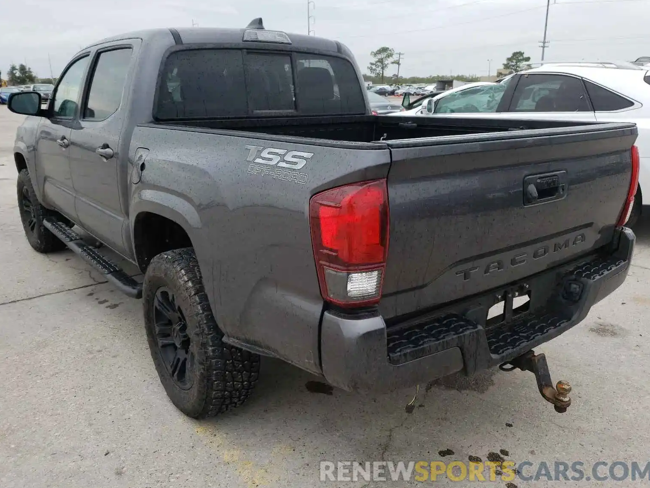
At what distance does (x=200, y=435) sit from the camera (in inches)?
104

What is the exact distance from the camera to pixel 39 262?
525cm

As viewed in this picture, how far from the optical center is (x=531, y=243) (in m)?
2.30

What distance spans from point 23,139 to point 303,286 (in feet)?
14.0

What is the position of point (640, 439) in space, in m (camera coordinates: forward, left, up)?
(2.57, -1.51, -0.94)

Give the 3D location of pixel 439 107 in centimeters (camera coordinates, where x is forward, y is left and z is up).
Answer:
(720, -154, 183)

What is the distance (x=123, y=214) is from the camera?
3180 mm

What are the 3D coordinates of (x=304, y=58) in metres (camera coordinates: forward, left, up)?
(3.73, 0.14, 1.29)

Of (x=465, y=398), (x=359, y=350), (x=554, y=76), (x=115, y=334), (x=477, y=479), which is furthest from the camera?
(x=554, y=76)

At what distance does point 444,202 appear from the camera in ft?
6.28

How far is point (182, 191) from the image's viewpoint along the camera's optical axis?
8.04 ft

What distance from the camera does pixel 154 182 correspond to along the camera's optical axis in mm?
2679

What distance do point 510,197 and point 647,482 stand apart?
1.38 meters

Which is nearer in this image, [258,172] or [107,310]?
[258,172]

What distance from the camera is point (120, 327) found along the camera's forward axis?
12.6 ft

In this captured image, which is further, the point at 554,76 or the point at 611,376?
the point at 554,76

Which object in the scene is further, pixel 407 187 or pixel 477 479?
pixel 477 479

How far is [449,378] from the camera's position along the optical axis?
311 cm

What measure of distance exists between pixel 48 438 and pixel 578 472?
8.10 ft

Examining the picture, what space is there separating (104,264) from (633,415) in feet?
10.7

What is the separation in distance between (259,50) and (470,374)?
2.46 metres

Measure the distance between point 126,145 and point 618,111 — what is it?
4670mm

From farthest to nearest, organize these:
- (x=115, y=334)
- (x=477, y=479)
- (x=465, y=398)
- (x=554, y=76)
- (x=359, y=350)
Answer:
(x=554, y=76) → (x=115, y=334) → (x=465, y=398) → (x=477, y=479) → (x=359, y=350)
